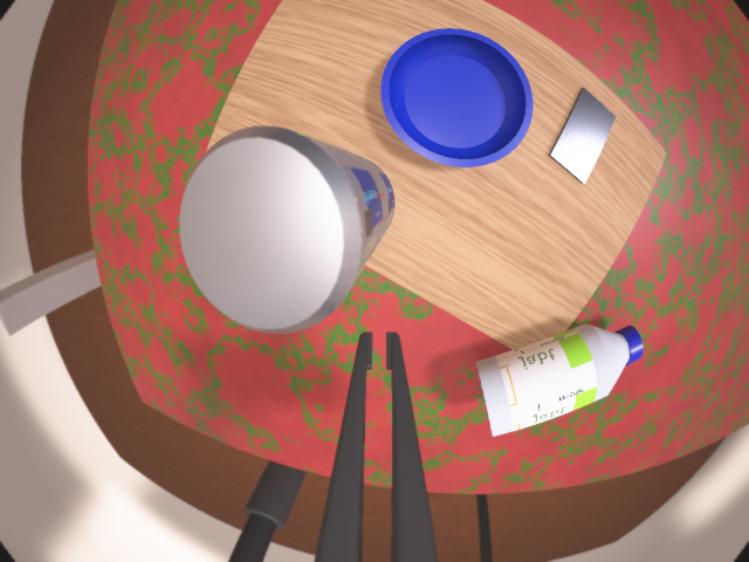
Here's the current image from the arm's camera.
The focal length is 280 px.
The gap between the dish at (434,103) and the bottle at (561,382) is 5 in.
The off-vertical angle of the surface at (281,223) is 90°.
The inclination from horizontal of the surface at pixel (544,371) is 56°.
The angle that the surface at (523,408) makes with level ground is 18°.
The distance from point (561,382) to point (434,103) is 8 in.
